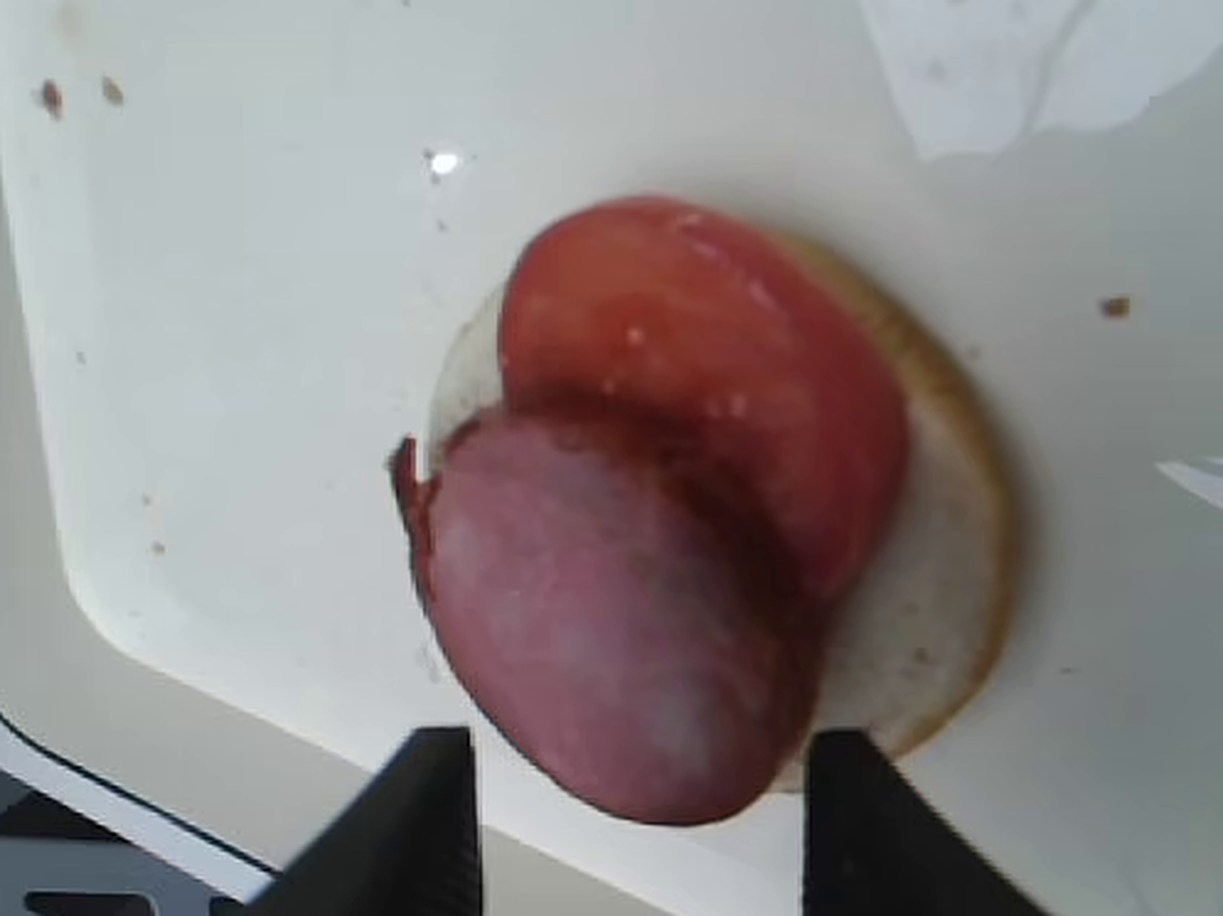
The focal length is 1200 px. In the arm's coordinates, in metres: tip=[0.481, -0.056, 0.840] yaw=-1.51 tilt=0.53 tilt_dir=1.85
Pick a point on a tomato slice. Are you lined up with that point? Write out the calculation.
Tomato slice: at (655, 306)
Spot straight below the gripper: (785, 643)
Error right in the picture ~ -0.020 m
Error up in the picture ~ 0.038 m
Picture right, in the arm's axes = (cos(yaw), sin(yaw)) = (cos(-1.51), sin(-1.51)) = (0.061, -0.998)
Picture up, in the arm's axes = (-sin(yaw), cos(yaw)) = (0.998, 0.061)
Move = error right * picture right + error up * picture up = -0.020 * (0.061, -0.998) + 0.038 * (0.998, 0.061) = (0.037, 0.022) m
New position = tip + move = (0.481, -0.056) + (0.037, 0.022) = (0.518, -0.034) m
Length of the move = sqrt(0.037**2 + 0.022**2) = 0.043 m
Lined up (within 0.02 m)? 0.043 >= 0.02, so no
